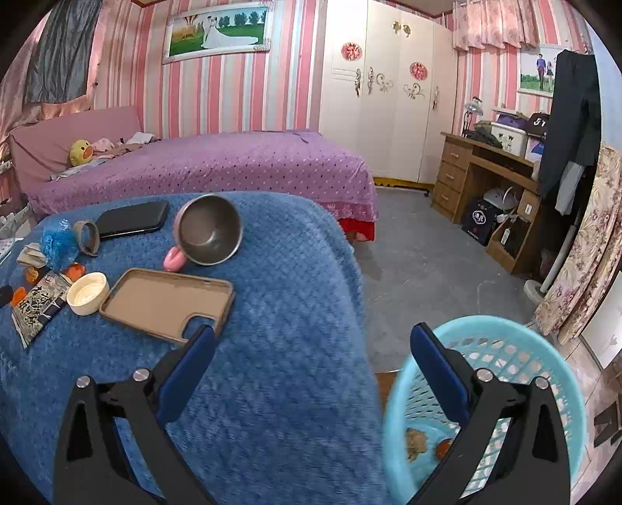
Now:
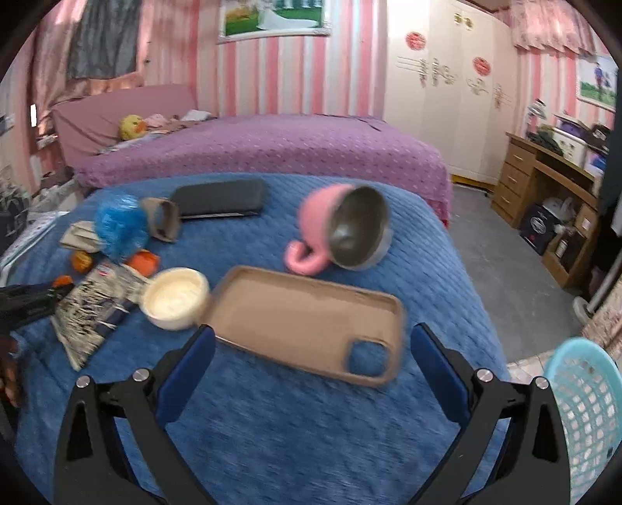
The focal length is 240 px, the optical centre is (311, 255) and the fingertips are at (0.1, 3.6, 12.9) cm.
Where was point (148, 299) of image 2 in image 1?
[70, 296]
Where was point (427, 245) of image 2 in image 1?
[288, 241]
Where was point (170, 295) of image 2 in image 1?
[85, 292]
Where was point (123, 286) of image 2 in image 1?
[58, 289]
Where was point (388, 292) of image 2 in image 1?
[227, 279]
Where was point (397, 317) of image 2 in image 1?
[228, 298]
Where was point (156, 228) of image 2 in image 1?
[84, 245]
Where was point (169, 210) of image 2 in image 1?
[93, 230]
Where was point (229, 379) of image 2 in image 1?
[112, 344]
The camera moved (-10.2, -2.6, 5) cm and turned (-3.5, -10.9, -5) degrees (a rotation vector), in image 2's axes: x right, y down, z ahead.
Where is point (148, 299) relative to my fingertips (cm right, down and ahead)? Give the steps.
In image 1: (70, 296)
Lens distortion: noticeable, but triangulation still works here
With the camera's turn undone = (70, 296) rotated by (3.5, 10.9, 5) degrees = (147, 260)
Parallax in y = 260 - 299 = -39 px
Pixels from centre = 260 - 255 = 5 px
Depth = (focal length * move down - pixels from centre * move ahead) / parallax = (240 * (-2.6) - 5 * 5) / (-39) = (-624 - 25) / (-39) = -649 / (-39) = 16.6 cm
Right of the camera ≈ -13.8 cm
Down from the camera ≈ 3.8 cm
From the fingertips = (right, down, depth) - fingertips = (-13.8, 3.8, 16.6) - (0.1, 3.6, 12.9) = (-13.9, 0.2, 3.7) cm
Between the fingers? no
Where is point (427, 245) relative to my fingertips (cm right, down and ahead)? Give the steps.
In image 1: (288, 241)
Lens distortion: too large to triangulate
Depth by eye ≈ 25.2 cm
Right of the camera ≈ 13.2 cm
Down from the camera ≈ -1.1 cm
From the fingertips = (right, down, depth) - fingertips = (13.2, -1.1, 25.2) - (0.1, 3.6, 12.9) = (13.1, -4.7, 12.3) cm
Between the fingers? no
